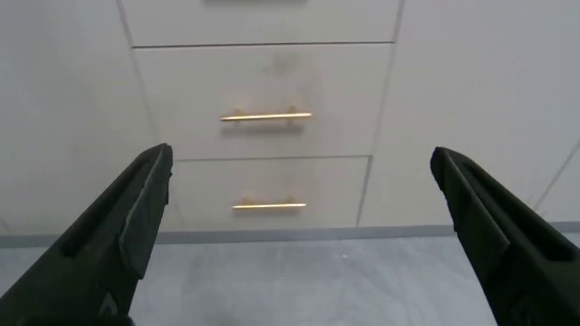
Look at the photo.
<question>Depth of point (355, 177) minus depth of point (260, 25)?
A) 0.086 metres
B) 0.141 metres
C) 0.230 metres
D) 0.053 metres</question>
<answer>C)</answer>
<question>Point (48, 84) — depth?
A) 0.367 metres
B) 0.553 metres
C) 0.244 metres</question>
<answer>B)</answer>
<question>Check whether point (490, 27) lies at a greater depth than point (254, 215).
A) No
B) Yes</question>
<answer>A)</answer>
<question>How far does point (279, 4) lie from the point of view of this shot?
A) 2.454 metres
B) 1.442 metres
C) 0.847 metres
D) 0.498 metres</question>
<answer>D)</answer>
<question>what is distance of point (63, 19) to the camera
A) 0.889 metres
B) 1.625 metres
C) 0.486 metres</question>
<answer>C)</answer>
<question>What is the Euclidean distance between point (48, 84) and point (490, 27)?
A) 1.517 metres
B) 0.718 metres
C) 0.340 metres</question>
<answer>B)</answer>
